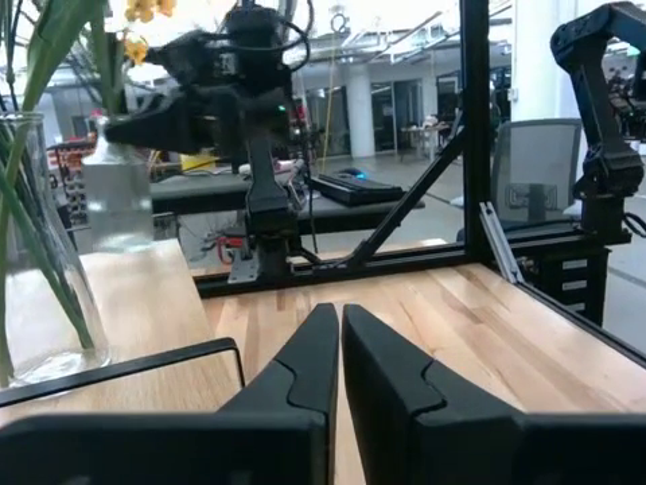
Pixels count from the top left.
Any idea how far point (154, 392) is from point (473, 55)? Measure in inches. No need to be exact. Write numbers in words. Twenty-seven inches.
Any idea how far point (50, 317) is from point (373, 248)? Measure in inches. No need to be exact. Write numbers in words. Twenty-four inches.
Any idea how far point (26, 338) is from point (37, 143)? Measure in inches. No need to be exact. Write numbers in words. Four inches.
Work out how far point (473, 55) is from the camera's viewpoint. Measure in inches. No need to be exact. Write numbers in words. Twenty-eight inches.
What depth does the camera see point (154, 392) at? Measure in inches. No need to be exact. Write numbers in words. Eight inches.
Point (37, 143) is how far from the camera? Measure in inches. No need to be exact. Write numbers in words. Nine inches.
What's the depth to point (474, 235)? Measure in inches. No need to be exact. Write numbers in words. Thirty-two inches.
